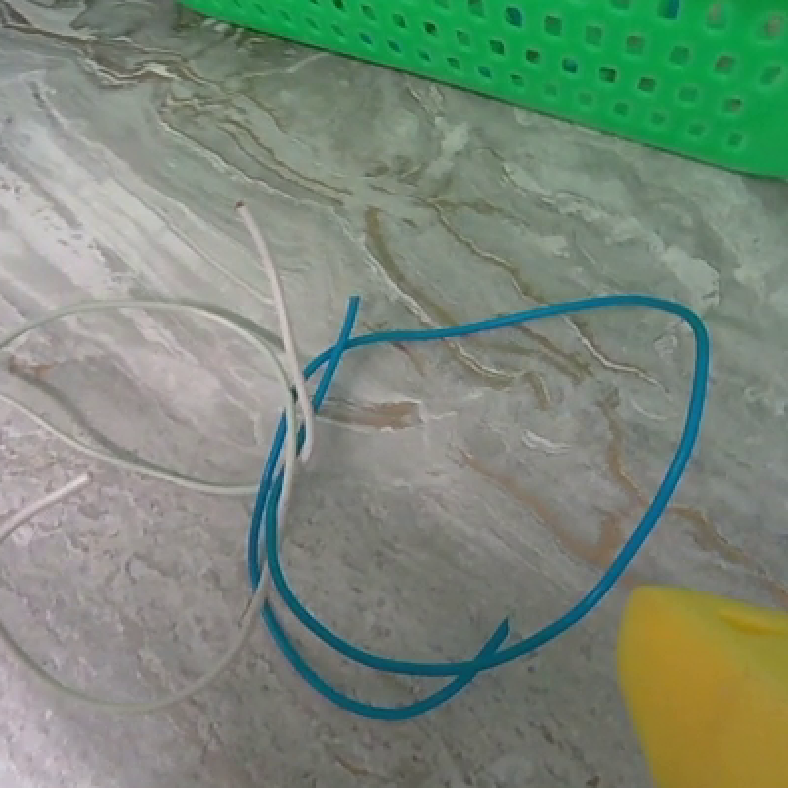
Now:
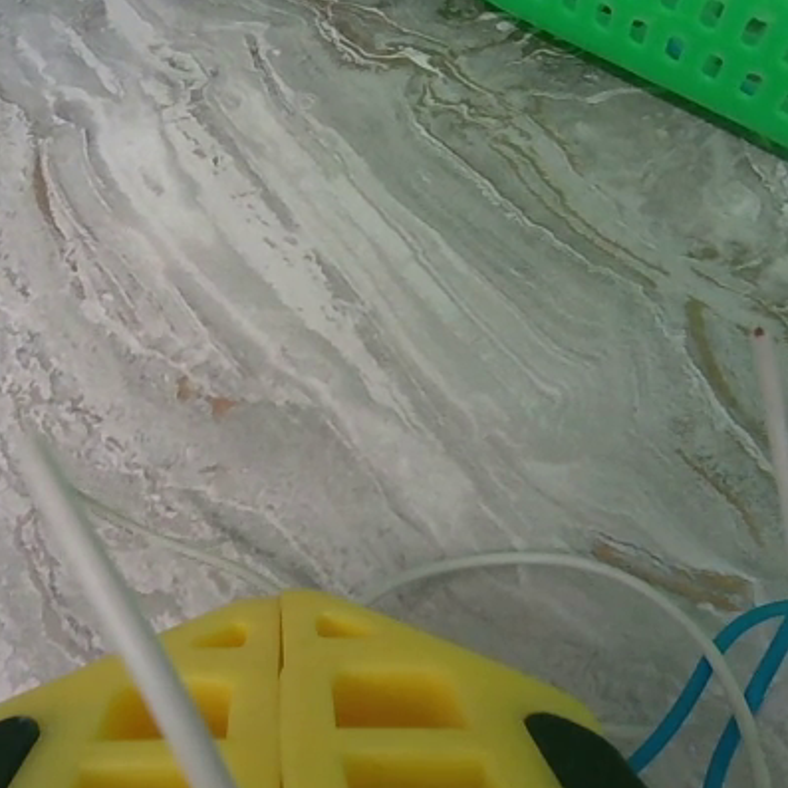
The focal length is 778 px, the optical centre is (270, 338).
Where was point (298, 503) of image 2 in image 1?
[101, 426]
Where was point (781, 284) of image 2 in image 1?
[434, 180]
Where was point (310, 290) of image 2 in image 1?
[94, 271]
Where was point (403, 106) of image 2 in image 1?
[151, 111]
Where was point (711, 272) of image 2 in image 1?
[383, 184]
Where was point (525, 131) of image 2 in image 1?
[242, 108]
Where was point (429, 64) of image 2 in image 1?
[167, 72]
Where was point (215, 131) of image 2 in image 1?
[14, 166]
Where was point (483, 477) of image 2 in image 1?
[227, 376]
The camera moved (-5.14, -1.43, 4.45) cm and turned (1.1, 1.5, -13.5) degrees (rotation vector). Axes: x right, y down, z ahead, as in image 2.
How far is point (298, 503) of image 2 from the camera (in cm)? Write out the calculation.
Same point in image 1: (101, 426)
Lens distortion: small
Corrected for the turn = (101, 426) rotated by (-1.1, -1.5, 13.5) degrees = (62, 397)
Parallax in x = 62 - 298 = -236 px
Pixels from centre = 62 - 270 = -208 px
Depth = (focal length * move right - pixels from centre * move ahead) / parallax = (778 * (-5.14) - (-208) * 4.45) / (-236) = (-3998.92 - (-925.6)) / (-236) = -3073.32 / (-236) = 13.0 cm
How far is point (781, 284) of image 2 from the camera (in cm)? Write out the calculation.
Same point in image 1: (434, 180)
Lens distortion: small
Corrected for the turn = (434, 180) rotated by (-1.1, -1.5, 13.5) degrees = (443, 236)
Parallax in x = 443 - 781 = -338 px
Pixels from centre = 443 - 270 = 173 px
Depth = (focal length * move right - pixels from centre * move ahead) / parallax = (778 * (-5.14) - 173 * 4.45) / (-338) = (-3998.92 - 769.85) / (-338) = -4768.77 / (-338) = 14.1 cm
